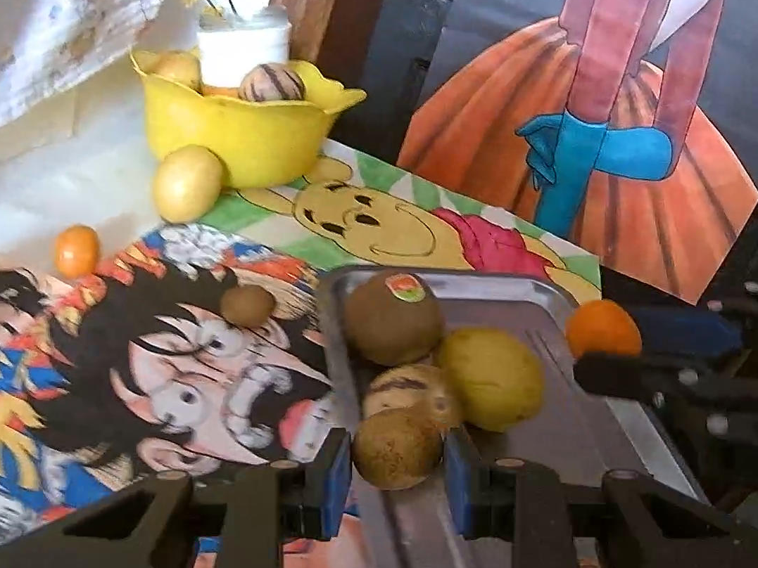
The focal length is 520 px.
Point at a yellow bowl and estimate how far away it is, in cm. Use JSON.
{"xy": [238, 127], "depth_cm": 37.4}
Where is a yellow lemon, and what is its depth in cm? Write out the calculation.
Pixel: (491, 370)
Edges: (472, 326), (518, 423)
Size in the image = √((518 - 472)² + (423 - 326)²) = 107 px
True size ≈ 5.9 cm
Distance from the camera = focal length · true size / size in the image = 520 · 5.9 / 107 = 28.7 cm
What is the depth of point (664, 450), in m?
0.29
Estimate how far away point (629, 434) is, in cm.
30.8
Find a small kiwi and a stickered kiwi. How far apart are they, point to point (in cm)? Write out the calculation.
Small kiwi: at (246, 304), depth ≈ 29.4 cm
Stickered kiwi: at (393, 318), depth ≈ 29.3 cm
Gap in the image plane ≈ 8.5 cm
Depth gap = 29.4 - 29.3 = 0.1 cm
Distance = √(gap in the image plane² + depth gap²) = √(8.5² + 0.1²) = 8.5 cm
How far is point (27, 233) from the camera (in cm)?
30.4
